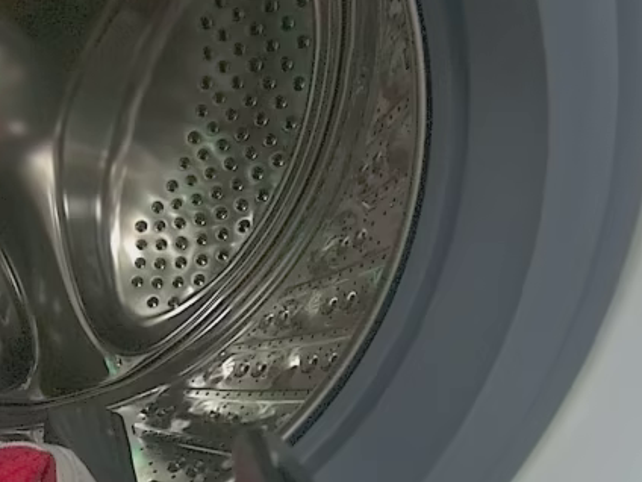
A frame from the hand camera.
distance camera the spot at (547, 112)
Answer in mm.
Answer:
Looks like 189 mm.
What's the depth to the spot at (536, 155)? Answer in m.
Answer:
Maybe 0.195 m.
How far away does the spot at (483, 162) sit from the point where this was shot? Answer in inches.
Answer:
I'd estimate 8.2 in.
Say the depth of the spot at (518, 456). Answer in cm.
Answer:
The depth is 23.0 cm.
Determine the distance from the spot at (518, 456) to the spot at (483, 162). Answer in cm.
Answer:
Estimated: 8.5 cm.
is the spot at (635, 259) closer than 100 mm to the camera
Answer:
no
